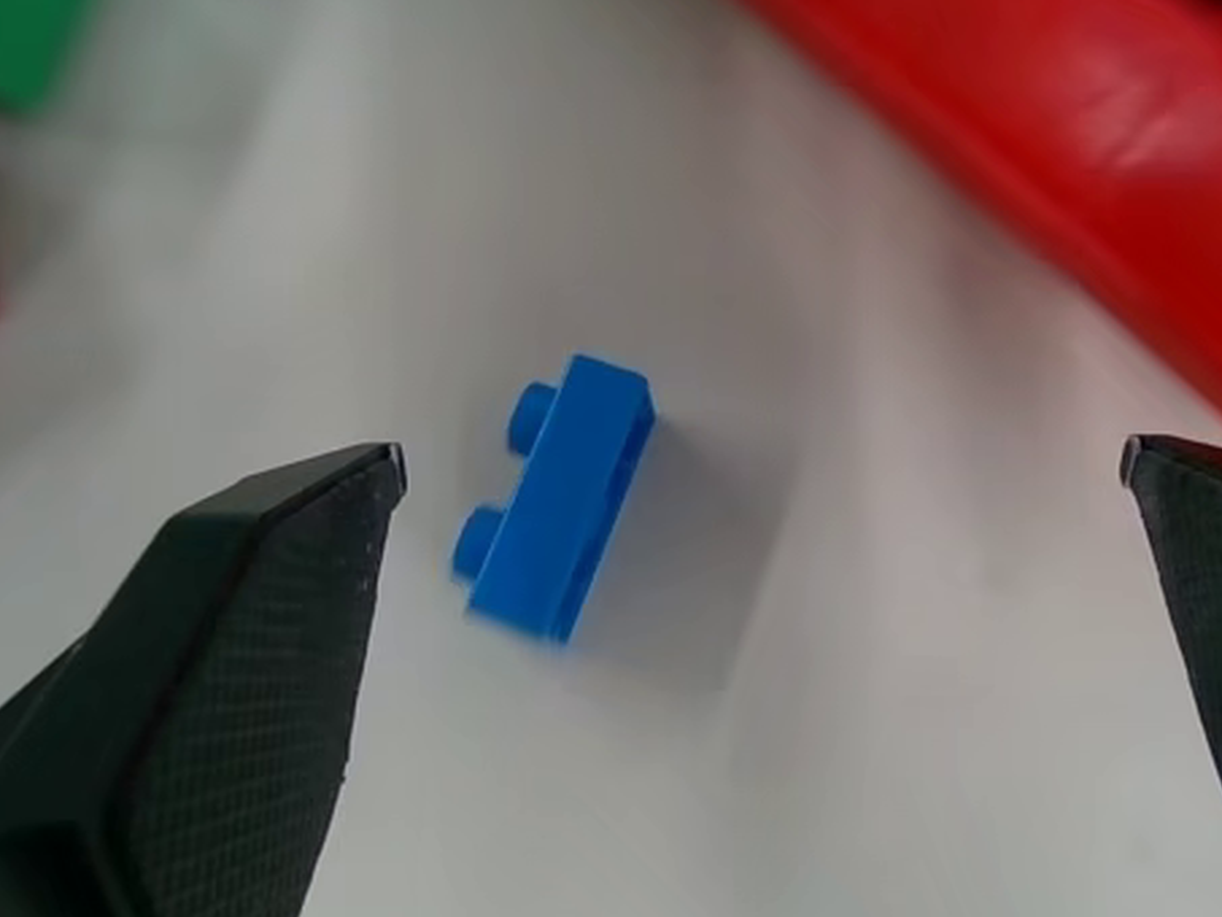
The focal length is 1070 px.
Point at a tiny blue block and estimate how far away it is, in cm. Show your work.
Position in the image: (559, 494)
Edges: (500, 625), (603, 361)
Span in the image = sqrt((603 - 500)^2 + (625 - 361)^2) = 283 px
Physical span: about 3.3 cm
Depth = focal length * physical span / span in the image = 1070 * 3.3 / 283 = 12.5 cm
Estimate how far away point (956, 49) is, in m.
0.121
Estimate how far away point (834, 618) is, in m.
0.130
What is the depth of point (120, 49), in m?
0.157
